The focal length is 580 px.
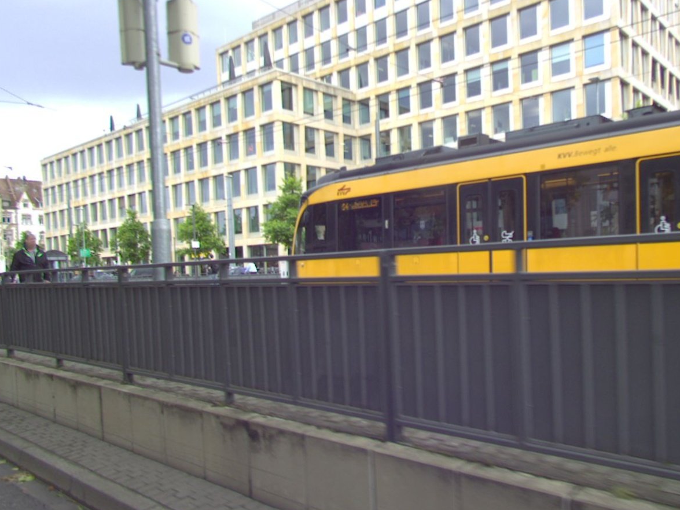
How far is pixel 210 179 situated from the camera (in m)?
62.5

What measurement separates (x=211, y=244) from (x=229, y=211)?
11.5 ft

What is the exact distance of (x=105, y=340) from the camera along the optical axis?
5009 mm

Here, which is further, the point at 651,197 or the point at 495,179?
the point at 495,179

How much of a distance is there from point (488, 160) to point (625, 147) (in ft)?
8.54

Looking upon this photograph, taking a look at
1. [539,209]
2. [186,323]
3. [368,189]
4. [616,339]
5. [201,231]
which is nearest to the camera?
[616,339]

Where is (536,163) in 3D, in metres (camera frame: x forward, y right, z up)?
(10.50, 3.64, 1.64)

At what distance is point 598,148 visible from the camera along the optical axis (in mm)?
9716

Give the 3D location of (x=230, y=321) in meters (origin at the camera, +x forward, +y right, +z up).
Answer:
(3.73, -0.69, -0.42)

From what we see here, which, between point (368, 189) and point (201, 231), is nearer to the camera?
point (368, 189)

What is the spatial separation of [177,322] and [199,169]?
62.7 meters

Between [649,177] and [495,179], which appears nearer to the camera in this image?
[649,177]

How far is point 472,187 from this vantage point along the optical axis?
11486 mm

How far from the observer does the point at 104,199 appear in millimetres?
79816

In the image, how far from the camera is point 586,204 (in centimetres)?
1220

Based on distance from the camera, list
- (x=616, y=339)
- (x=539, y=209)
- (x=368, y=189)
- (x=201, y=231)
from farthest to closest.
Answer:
(x=201, y=231) → (x=368, y=189) → (x=539, y=209) → (x=616, y=339)

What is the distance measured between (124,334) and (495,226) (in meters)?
8.00

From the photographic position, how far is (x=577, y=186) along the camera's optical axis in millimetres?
10588

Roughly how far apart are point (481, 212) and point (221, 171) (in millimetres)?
52463

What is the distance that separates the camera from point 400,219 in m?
13.6

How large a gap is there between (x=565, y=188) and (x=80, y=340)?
33.2 feet

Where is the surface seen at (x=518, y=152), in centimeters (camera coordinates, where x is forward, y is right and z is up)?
(1082, 340, 189)

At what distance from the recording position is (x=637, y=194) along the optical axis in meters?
9.23
